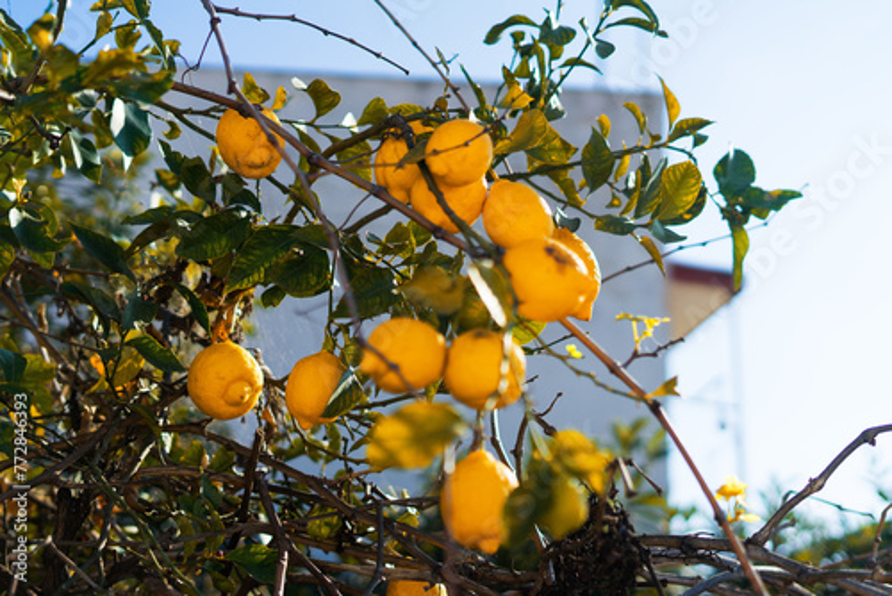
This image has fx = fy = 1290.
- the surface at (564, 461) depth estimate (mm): 1016
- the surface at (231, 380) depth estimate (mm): 1478
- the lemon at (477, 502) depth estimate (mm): 1059
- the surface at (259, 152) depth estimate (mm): 1411
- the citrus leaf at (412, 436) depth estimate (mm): 985
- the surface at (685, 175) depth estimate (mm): 1425
